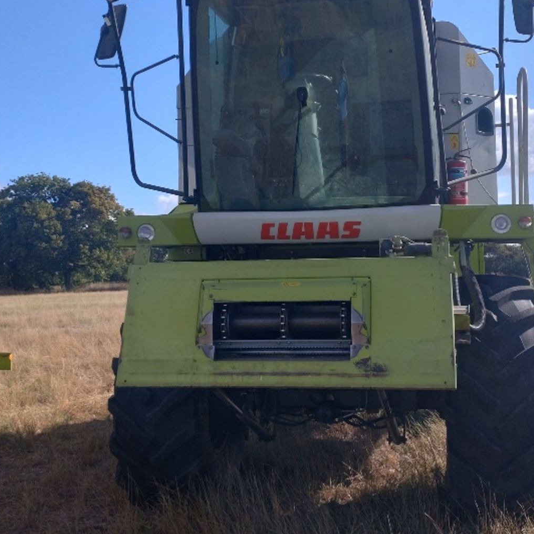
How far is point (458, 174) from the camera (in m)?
4.65
